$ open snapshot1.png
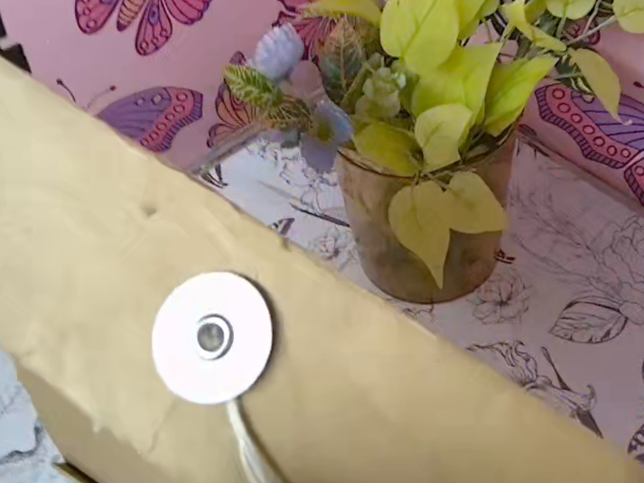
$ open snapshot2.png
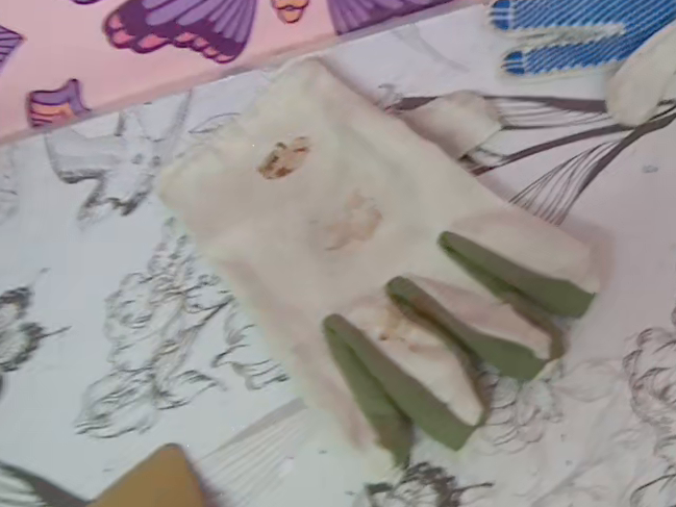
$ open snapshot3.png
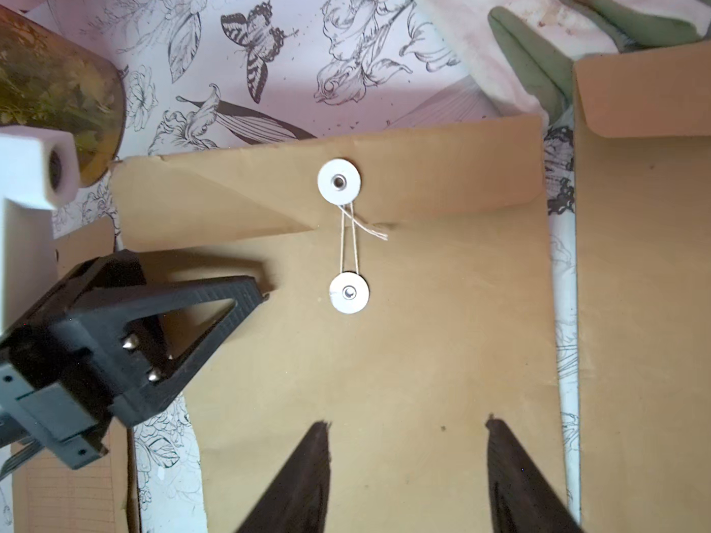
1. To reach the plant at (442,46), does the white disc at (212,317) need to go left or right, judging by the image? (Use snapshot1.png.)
Right.
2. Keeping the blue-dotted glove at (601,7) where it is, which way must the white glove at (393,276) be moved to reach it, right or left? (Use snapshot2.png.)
Right.
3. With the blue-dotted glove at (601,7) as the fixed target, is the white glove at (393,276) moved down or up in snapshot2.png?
Up.
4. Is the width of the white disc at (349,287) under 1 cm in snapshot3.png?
No.
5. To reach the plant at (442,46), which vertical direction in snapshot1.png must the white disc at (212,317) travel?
Up.
